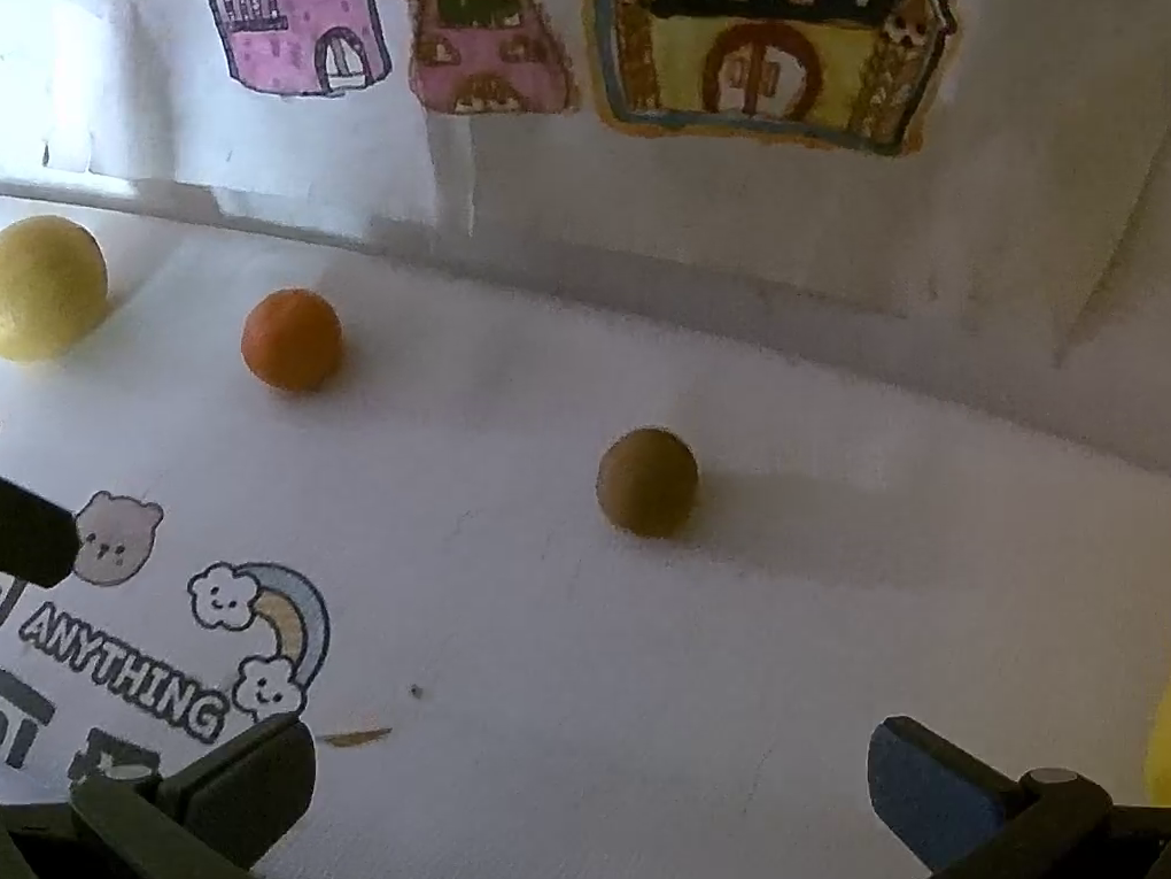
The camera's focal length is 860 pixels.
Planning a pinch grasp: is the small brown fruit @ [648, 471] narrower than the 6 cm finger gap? yes
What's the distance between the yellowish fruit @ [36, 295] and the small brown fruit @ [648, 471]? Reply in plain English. I'd say 23.2 cm.
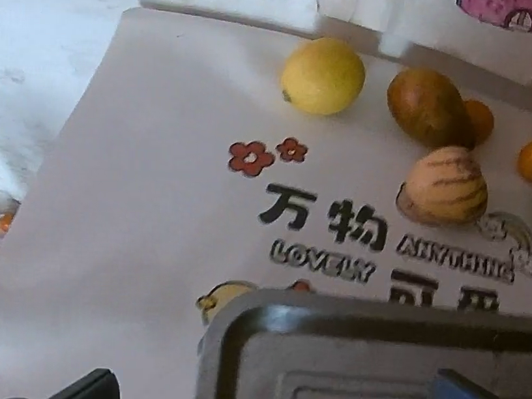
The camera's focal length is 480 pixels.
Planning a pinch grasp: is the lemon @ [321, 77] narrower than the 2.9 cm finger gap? no
